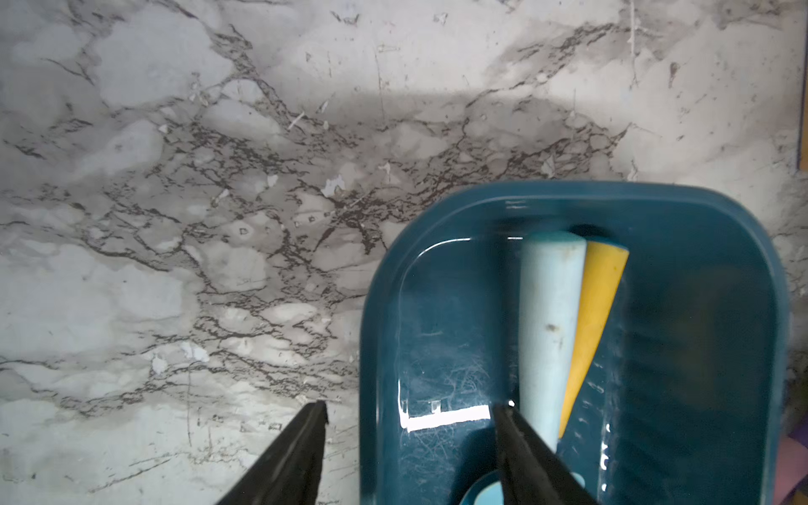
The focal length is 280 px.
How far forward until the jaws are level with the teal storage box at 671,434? Approx. 3.5 centimeters
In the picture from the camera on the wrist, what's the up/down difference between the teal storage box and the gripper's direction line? Down 6.3 centimeters
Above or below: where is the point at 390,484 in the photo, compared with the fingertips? Below
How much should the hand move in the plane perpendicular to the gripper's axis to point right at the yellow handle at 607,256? Right 10.1 centimeters; up 2.3 centimeters
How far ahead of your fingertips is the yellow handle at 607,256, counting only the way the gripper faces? Approx. 6.6 centimeters
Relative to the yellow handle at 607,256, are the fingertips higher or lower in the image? Lower
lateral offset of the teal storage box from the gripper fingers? Right 14.5 centimeters
